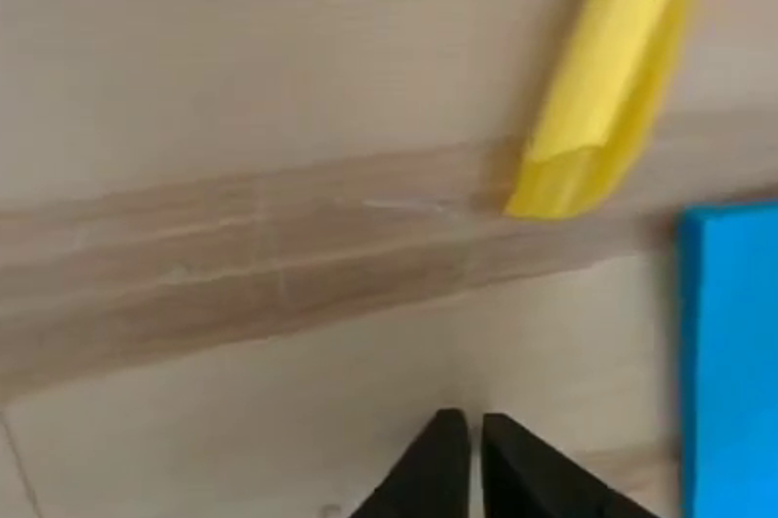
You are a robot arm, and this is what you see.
<question>How much do I need to move up or down, in my own frame, to center the gripper on the yellow highlighter @ x=606, y=94? Write numbers in words.</question>
<answer>up six centimetres</answer>
<question>Does the end effector need a leftward or rightward shift to align with the yellow highlighter @ x=606, y=94?</question>
<answer>right</answer>
